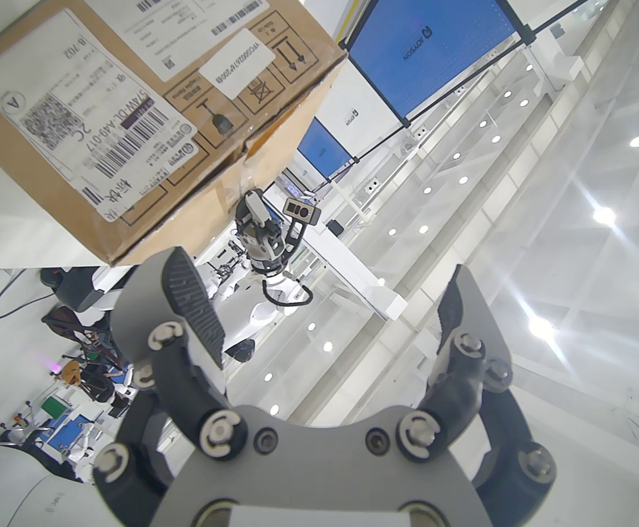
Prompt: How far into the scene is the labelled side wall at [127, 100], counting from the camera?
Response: Roughly 15.2 centimetres from the viewpoint.

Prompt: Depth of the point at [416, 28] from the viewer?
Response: It's 196.2 centimetres away.

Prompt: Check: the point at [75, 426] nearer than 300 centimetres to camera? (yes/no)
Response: no

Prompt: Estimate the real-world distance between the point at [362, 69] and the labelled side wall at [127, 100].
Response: Best guess: 314.4 centimetres.

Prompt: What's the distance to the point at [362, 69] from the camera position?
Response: About 259.7 centimetres.

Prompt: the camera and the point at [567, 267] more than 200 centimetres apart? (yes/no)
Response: yes

